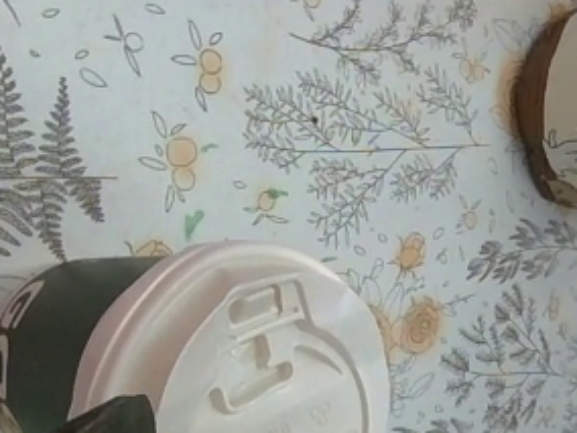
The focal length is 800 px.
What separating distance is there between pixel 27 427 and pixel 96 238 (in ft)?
0.263

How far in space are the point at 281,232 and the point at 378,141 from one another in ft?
0.228

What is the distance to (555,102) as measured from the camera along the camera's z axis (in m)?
0.412

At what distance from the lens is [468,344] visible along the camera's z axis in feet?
1.385

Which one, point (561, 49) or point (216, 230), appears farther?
point (561, 49)

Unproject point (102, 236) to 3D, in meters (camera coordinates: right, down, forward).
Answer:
(-0.065, 0.008, 0.295)

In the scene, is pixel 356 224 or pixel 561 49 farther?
pixel 561 49

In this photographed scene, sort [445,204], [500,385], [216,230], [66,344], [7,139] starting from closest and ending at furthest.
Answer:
1. [66,344]
2. [7,139]
3. [216,230]
4. [445,204]
5. [500,385]

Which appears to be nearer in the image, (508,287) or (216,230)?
(216,230)

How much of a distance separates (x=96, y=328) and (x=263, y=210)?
156 millimetres

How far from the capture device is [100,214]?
0.294 meters

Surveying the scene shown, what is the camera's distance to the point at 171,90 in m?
0.309

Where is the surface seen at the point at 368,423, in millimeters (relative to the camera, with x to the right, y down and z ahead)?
(22, 57, 215)

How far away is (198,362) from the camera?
17.6 centimetres

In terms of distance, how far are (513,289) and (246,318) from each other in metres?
0.293

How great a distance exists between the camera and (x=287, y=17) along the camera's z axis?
341 mm

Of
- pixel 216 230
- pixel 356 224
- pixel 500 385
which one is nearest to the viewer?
pixel 216 230

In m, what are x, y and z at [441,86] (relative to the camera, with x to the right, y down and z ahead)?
(0.076, -0.064, 0.399)

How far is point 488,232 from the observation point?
427mm

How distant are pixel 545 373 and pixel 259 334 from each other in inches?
13.08

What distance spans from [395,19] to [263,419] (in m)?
0.239

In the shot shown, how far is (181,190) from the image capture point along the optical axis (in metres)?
0.313

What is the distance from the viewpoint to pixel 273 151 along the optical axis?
0.339 m
